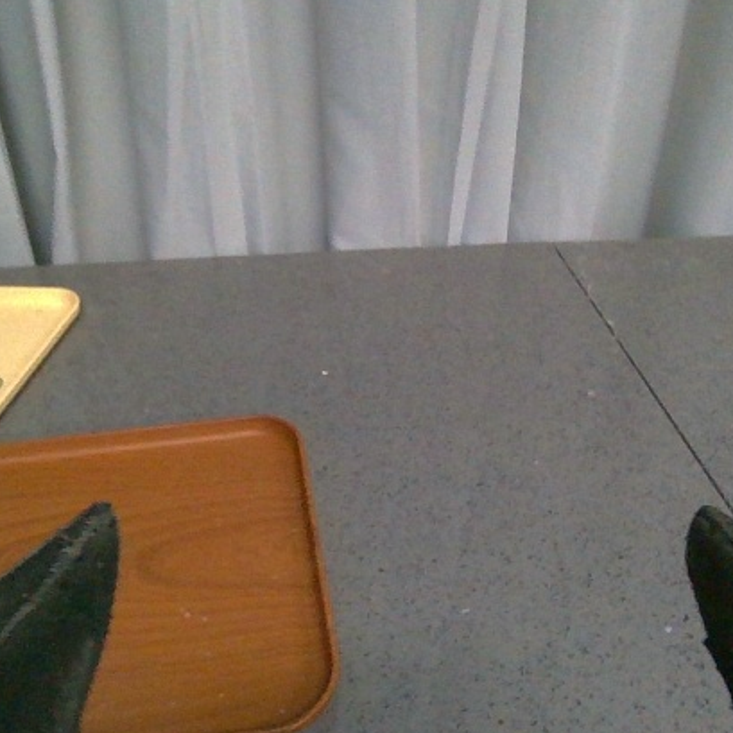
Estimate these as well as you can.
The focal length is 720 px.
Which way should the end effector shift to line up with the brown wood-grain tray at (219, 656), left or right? The brown wood-grain tray at (219, 656)? left.
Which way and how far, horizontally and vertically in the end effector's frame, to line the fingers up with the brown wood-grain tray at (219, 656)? Go 69 mm left and 226 mm down.
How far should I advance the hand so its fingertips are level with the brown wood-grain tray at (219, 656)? Close to 152 mm.
